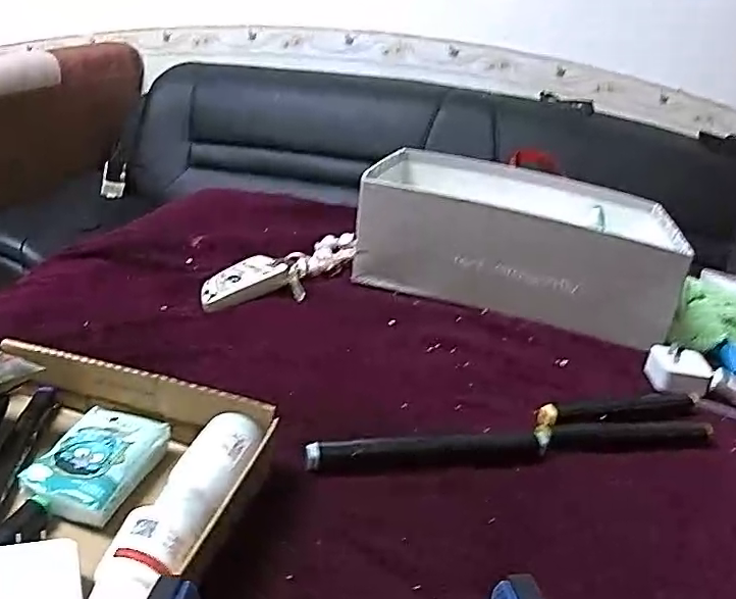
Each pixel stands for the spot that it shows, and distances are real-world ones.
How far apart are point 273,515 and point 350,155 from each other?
4.365 ft

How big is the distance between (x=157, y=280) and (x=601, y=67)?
1.445m

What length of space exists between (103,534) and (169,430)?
0.073m

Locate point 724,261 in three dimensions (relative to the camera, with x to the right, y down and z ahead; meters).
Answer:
(0.879, -0.134, 1.392)

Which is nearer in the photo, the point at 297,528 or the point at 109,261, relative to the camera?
the point at 297,528

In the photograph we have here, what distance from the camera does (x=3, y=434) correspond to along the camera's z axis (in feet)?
1.006

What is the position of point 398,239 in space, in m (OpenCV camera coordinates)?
(0.026, -0.052, 0.539)

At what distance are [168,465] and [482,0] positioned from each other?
1603mm

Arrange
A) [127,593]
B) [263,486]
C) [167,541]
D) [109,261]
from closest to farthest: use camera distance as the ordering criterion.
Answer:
[127,593] < [167,541] < [263,486] < [109,261]

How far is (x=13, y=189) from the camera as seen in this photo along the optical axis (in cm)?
138.7

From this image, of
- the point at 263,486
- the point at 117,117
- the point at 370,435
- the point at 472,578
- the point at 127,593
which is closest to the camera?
the point at 127,593

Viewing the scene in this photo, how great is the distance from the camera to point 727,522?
32.8 cm

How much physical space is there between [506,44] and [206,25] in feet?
2.841

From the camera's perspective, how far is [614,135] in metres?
1.474

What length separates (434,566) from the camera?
0.920 ft

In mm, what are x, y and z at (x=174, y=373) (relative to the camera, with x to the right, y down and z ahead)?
(-131, 48, 411)

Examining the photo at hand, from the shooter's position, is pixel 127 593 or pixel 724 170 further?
pixel 724 170

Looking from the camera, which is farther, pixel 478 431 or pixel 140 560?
pixel 478 431

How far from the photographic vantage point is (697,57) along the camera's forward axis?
1.468 metres

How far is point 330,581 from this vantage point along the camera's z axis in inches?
10.47

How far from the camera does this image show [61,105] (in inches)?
58.05

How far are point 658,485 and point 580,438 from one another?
0.196 ft

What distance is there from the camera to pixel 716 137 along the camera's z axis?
1473 mm
